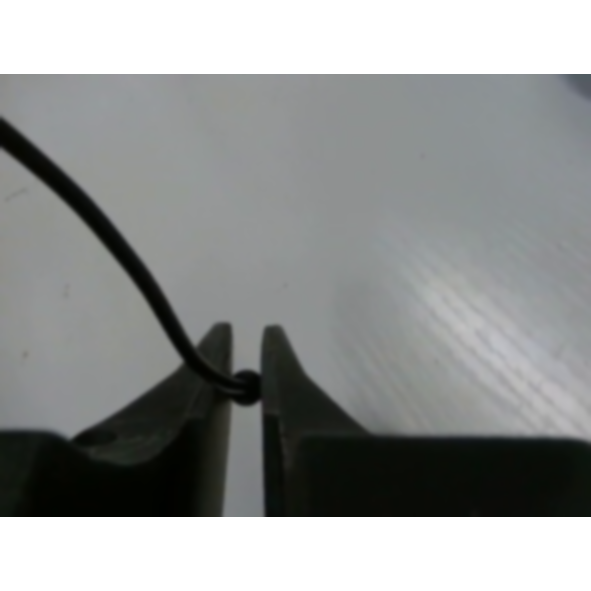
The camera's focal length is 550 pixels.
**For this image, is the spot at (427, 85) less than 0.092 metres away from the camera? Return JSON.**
{"result": false}

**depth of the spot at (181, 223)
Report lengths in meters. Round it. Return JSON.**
{"result_m": 0.26}

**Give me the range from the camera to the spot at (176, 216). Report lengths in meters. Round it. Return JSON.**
{"result_m": 0.27}

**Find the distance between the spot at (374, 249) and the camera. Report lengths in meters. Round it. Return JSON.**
{"result_m": 0.20}

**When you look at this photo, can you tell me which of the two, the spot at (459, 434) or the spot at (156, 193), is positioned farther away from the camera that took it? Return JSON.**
{"result": "spot at (156, 193)"}

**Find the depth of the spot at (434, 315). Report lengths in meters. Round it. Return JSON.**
{"result_m": 0.18}

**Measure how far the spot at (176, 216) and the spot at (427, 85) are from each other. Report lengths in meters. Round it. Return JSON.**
{"result_m": 0.13}

